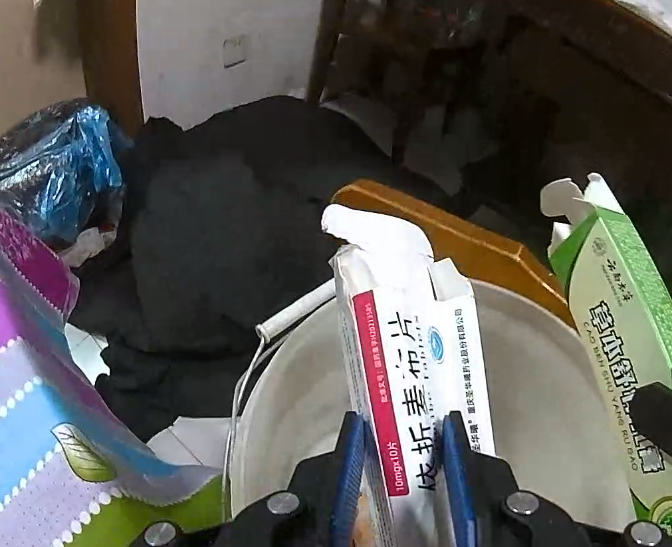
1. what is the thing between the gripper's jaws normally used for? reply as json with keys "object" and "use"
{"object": "medicine box", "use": "packaging and storing tablets"}
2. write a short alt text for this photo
robot gripper holding an opened medicine carton above a bucket in a cluttered room.
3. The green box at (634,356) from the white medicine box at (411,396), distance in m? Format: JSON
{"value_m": 0.084}
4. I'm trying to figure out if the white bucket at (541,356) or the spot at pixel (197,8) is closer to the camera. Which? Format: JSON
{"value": "white bucket at (541,356)"}
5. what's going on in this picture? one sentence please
a gripper is holding an open white medicine box with a red stripe over a whitish bucket, with a green box to the right, colorful patterned fabric on the left and a dark heap of cloth on the floor behind.
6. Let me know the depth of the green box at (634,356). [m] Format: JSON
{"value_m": 0.114}
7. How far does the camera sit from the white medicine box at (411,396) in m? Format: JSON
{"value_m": 0.111}
